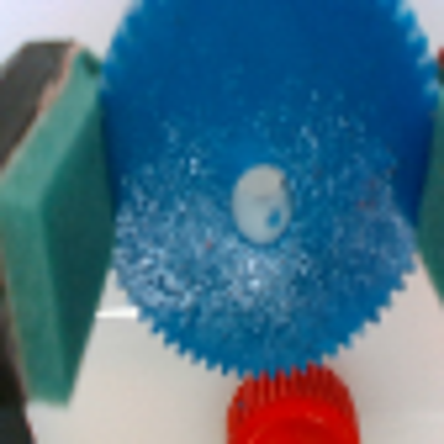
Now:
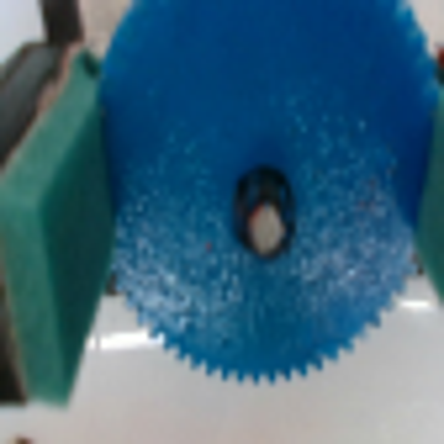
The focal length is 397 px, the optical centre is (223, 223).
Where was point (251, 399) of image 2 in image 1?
out of view
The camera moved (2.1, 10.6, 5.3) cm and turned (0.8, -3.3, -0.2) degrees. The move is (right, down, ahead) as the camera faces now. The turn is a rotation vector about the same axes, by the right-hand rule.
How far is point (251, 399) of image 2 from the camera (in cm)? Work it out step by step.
Same point in image 1: out of view, so can't triangulate
Estimated depth ≈ 32.2 cm
